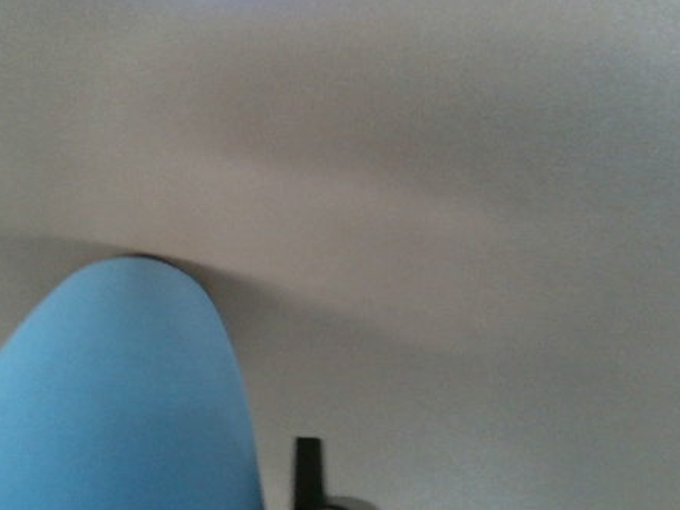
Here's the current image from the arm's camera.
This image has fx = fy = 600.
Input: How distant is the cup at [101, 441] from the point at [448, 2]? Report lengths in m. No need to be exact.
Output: ~0.13 m
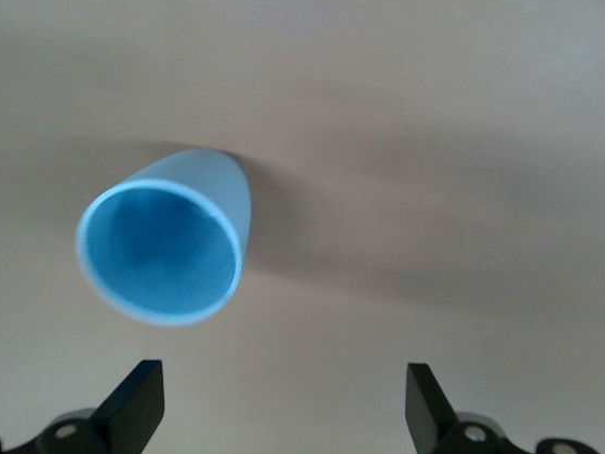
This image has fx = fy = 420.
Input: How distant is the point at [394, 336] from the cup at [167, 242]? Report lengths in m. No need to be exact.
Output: ~0.20 m
